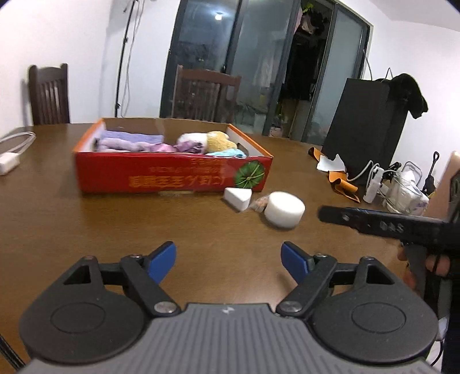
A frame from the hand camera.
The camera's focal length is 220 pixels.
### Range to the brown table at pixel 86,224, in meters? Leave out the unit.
0.232

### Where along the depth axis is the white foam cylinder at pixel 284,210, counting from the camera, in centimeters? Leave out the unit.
30.9

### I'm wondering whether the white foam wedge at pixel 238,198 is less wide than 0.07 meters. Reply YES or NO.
YES.

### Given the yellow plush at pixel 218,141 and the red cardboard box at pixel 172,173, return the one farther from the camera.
yellow plush

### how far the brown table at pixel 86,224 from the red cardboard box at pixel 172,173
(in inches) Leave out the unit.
5.8

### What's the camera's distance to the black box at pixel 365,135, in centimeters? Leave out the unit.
53.5

